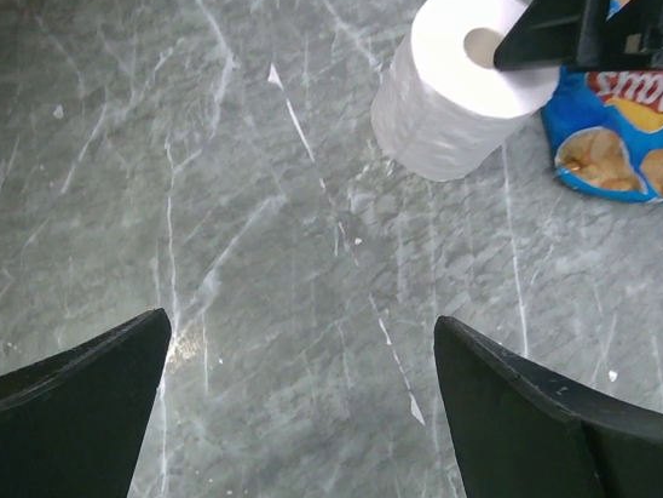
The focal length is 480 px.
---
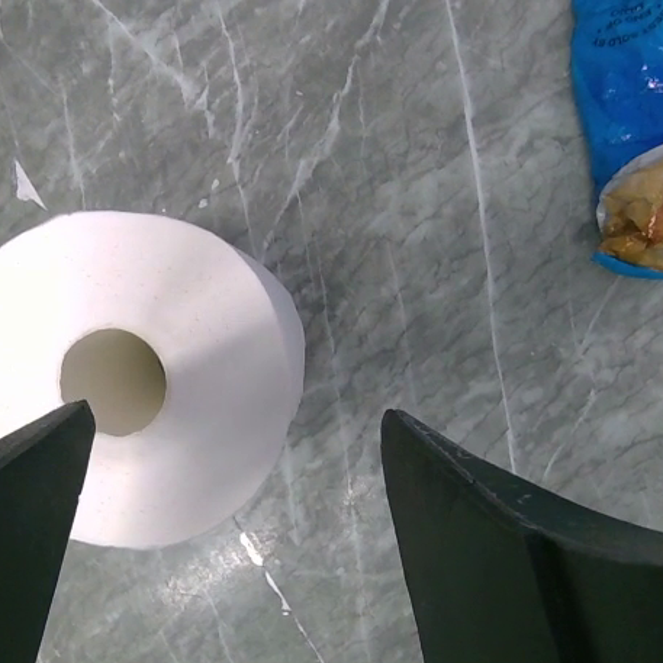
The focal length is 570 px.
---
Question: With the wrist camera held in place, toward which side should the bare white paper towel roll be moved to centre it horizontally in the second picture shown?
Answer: right

